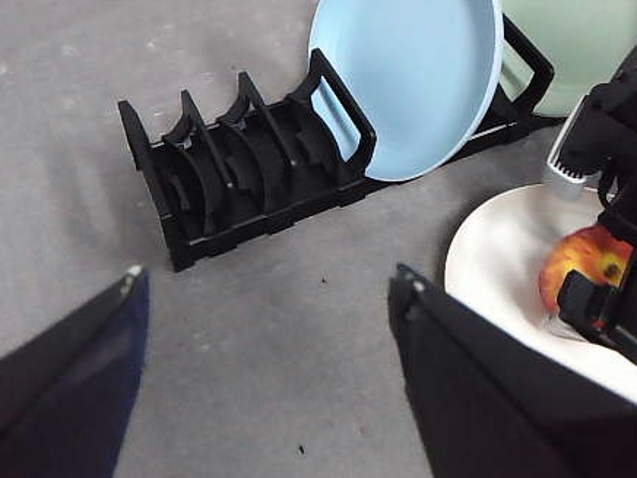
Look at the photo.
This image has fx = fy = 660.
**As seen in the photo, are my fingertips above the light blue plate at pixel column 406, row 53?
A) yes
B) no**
B

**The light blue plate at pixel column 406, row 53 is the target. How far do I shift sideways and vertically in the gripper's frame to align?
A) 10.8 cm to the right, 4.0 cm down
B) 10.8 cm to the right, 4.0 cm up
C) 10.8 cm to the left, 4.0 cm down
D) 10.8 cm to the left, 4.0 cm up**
A

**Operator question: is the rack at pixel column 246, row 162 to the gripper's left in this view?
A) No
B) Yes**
B

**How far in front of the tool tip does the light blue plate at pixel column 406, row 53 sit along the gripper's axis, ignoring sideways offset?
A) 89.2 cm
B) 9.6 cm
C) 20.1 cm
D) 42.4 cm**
D

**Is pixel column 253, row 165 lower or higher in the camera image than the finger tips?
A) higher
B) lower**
A

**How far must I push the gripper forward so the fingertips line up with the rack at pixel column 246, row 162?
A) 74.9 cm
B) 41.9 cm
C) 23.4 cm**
B

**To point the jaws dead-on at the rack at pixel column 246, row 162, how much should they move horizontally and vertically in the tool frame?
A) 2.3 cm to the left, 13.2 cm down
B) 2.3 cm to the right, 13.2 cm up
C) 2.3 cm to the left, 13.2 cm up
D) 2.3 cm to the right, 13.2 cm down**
A

